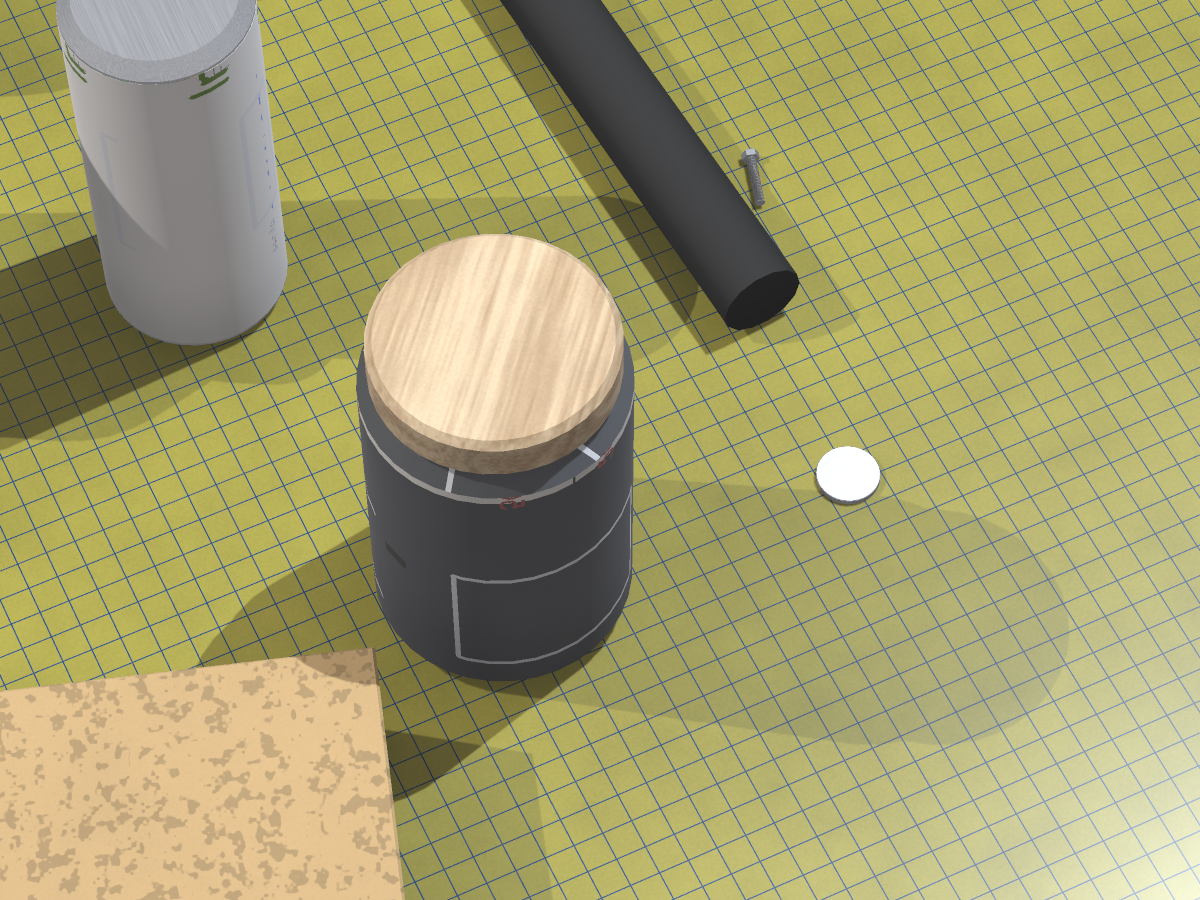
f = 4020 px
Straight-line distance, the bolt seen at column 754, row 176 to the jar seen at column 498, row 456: 216 mm.
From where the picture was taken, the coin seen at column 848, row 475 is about 1139 mm away.
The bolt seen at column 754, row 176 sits 1192 mm from the camera.
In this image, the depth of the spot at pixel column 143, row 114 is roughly 1065 mm.
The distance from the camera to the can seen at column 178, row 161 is 1084 mm.
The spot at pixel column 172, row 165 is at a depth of 1085 mm.
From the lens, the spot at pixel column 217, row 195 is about 1102 mm away.
